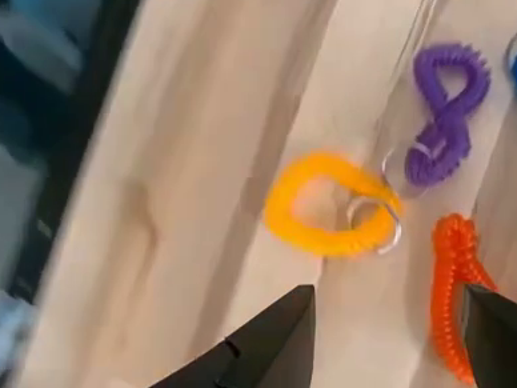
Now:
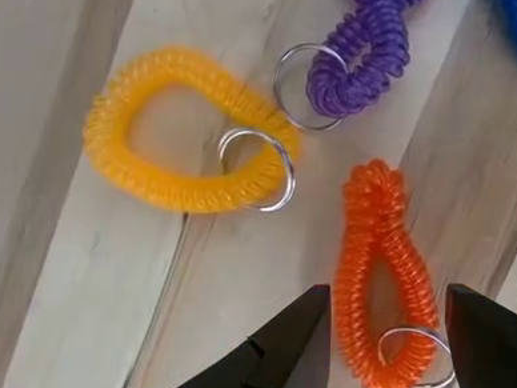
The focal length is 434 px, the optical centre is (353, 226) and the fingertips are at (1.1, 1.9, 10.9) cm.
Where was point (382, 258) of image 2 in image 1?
[463, 280]
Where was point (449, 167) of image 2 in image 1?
[506, 215]
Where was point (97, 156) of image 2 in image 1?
[270, 223]
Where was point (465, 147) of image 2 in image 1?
[516, 200]
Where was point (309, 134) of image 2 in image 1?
[407, 200]
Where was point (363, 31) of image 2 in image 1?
[439, 131]
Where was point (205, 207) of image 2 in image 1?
[338, 252]
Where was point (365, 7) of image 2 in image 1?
[440, 116]
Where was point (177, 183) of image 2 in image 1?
[320, 237]
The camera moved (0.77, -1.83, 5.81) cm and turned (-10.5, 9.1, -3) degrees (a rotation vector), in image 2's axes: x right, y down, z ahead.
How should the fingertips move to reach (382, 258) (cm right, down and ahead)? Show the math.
Same point in image 1: (463, 280)
Lens distortion: small
Corrected for the turn = (463, 280) rotated by (10.5, -9.1, 3) degrees = (390, 203)
Parallax in y = 203 − 258 = -55 px
Pixels from centre = 203 − 226 = -23 px
Depth = (focal length × move down − pixels from centre × move ahead) ÷ parallax = (434 × (-1.83) − (-23) × 5.81) ÷ (-55) = (-794.22 − (-133.63)) ÷ (-55) = -660.59 ÷ (-55) = 12.0 cm
Right of the camera = (x − centre x) × depth ÷ focal length = (382 − 353) × 12.0 ÷ 434 = 0.8 cm
Down from the camera = (y − centre y) × depth ÷ focal length = (258 − 226) × 12.0 ÷ 434 = 0.9 cm
Offset = (right, down, depth) − fingertips = (0.8, 0.9, 12.0) − (1.1, 1.9, 10.9) = (-0.3, -1.0, 1.1) cm
Between the fingers? maybe
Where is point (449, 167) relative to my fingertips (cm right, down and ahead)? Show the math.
Same point in image 1: (506, 215)
Lens distortion: small
Corrected for the turn = (506, 215) rotated by (10.5, -9.1, 3) degrees = (436, 142)
Parallax in y = 142 − 167 = -25 px
Pixels from centre = 142 − 226 = -84 px
Depth = (focal length × move down − pixels from centre × move ahead) ÷ parallax = (434 × (-1.83) − (-84) × 5.81) ÷ (-25) = (-794.22 − (-488.04)) ÷ (-25) = -306.18 ÷ (-25) = 12.2 cm
Right of the camera = (x − centre x) × depth ÷ focal length = (449 − 353) × 12.2 ÷ 434 = 2.7 cm
Down from the camera = (y − centre y) × depth ÷ focal length = (167 − 226) × 12.2 ÷ 434 = -1.7 cm
Offset = (right, down, depth) − fingertips = (2.7, -1.7, 12.2) − (1.1, 1.9, 10.9) = (1.6, -3.6, 1.3) cm
Between the fingers? no
